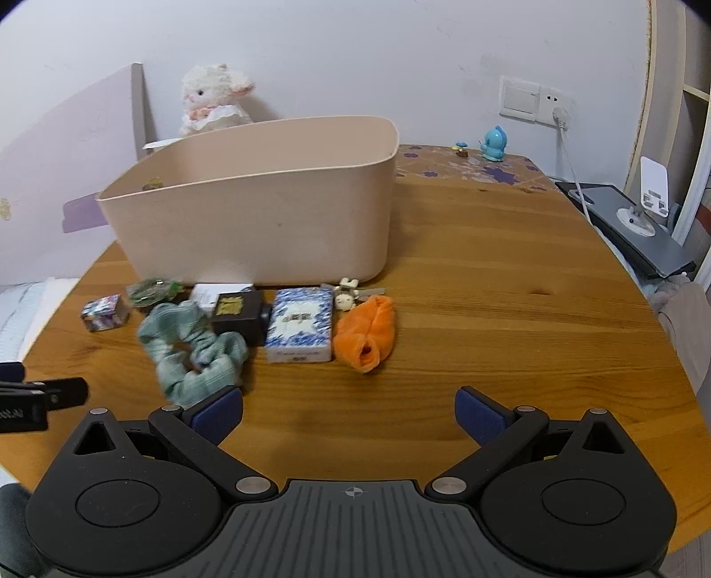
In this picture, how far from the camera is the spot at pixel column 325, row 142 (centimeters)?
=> About 38.1cm from the camera.
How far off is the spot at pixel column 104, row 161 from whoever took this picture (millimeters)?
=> Roughly 577mm.
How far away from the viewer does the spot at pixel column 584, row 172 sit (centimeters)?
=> The spot at pixel column 584, row 172 sits about 61.9cm away.
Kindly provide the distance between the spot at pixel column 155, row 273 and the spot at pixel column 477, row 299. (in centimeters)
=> My estimate is 32.0cm.
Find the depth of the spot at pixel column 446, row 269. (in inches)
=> I'd say 12.8in.
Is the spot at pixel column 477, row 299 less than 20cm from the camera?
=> no
